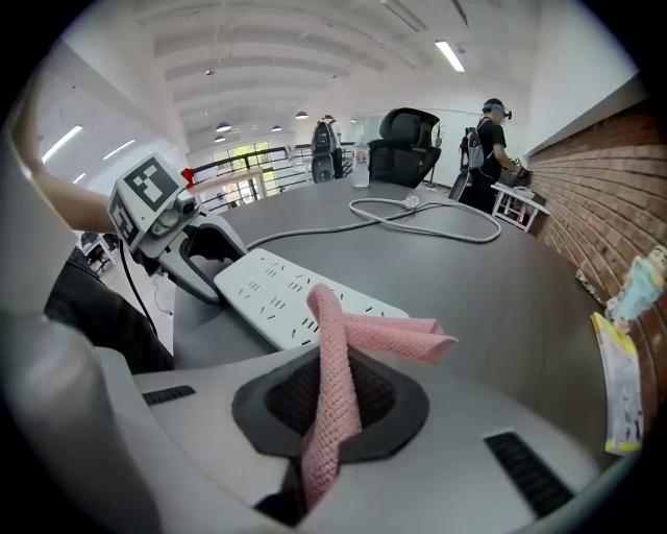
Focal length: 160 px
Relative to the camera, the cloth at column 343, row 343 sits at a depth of 0.09 m.
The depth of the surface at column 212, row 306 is 0.18 m.
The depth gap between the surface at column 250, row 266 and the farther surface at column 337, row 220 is 0.16 m.
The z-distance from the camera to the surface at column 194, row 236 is 0.18 m.
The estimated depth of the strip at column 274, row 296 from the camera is 0.16 m.
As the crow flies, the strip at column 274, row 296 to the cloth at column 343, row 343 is 0.10 m.
